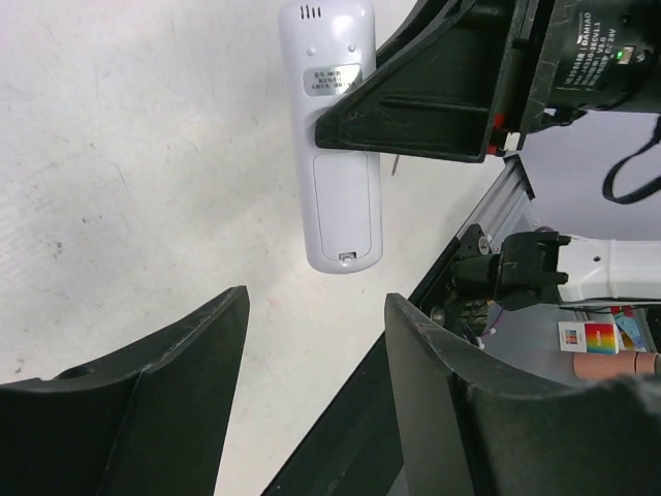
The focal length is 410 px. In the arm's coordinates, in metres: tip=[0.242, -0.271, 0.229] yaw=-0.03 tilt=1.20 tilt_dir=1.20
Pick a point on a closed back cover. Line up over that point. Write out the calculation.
Closed back cover: at (341, 196)
Spot straight below the gripper: (145, 313)
Gap right in the picture ≈ 0.040 m
Gap up in the picture ≈ 0.056 m
Picture right, in the arm's axes = (cos(yaw), sin(yaw)) = (cos(-0.03), sin(-0.03)) = (1.000, -0.030)
Picture up, in the arm's axes = (-sin(yaw), cos(yaw)) = (0.030, 1.000)
Move = gap right × picture right + gap up × picture up = 0.040 × (1.000, -0.030) + 0.056 × (0.030, 1.000) = (0.042, 0.055) m
New position = tip + move = (0.242, -0.271) + (0.042, 0.055) = (0.284, -0.216) m
Length of the move = √(0.042² + 0.055²) = 0.069 m
Already lined up (within 0.02 m)? 0.069 ≥ 0.02, so no
